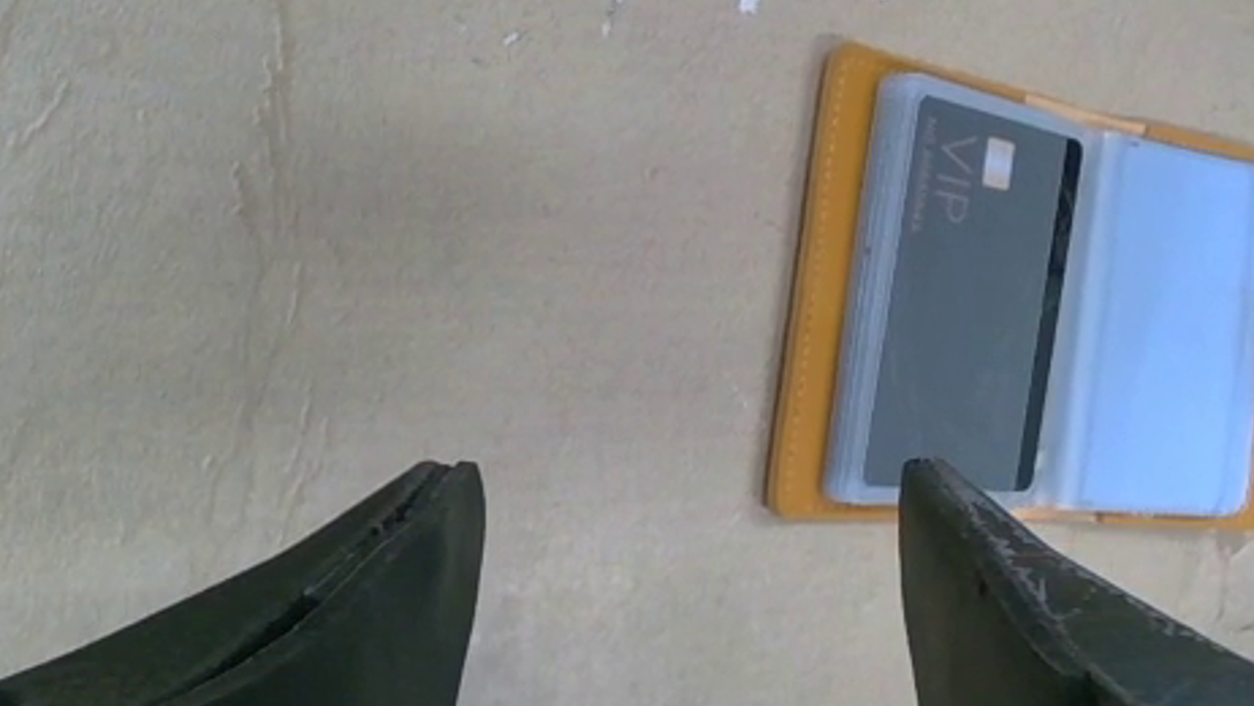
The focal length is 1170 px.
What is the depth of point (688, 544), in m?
0.245
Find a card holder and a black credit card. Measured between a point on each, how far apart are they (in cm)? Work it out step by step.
Card holder: pixel (1046, 332), depth ~ 27.8 cm
Black credit card: pixel (997, 169), depth ~ 26.5 cm
Difference across the image ~ 4.0 cm
Depth difference = 27.8 - 26.5 = 1.3 cm
Distance = sqrt(difference across the image**2 + depth difference**2) = sqrt(4.0**2 + 1.3**2) = 4.2 cm
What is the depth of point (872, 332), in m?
0.249
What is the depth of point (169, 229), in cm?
19.0
